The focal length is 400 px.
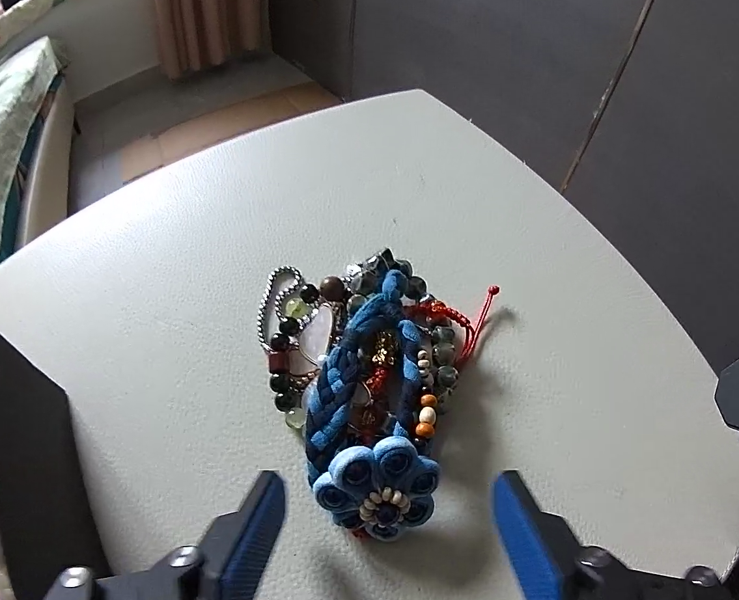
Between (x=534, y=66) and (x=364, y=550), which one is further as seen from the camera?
(x=534, y=66)

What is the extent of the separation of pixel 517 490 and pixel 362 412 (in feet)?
0.18

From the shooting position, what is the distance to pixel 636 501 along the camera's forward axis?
4.70 inches

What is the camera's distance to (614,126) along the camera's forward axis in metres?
0.46

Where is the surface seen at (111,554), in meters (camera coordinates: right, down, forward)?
(-0.099, 0.088, 0.103)

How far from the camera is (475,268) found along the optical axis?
0.18 meters

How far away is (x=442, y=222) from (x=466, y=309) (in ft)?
0.17

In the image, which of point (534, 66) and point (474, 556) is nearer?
point (474, 556)

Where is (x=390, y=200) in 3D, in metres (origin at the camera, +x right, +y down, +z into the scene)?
(0.011, -0.053, 0.208)

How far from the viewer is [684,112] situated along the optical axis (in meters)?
0.35

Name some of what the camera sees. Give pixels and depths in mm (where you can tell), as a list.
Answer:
- dark wall (644, 51)
- black box (26, 441)
- white table (176, 285): 174 mm
- red cord (483, 312)
- fabric flower (381, 493): 102 mm

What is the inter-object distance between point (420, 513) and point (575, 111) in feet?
2.03

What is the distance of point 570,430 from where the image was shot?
0.14 metres

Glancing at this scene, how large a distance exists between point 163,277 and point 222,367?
6.2cm

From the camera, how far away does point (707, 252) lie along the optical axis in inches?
15.45

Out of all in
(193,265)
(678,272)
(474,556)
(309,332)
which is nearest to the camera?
(474,556)

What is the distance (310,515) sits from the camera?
4.72 inches

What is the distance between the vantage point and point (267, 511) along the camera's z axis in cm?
8.8
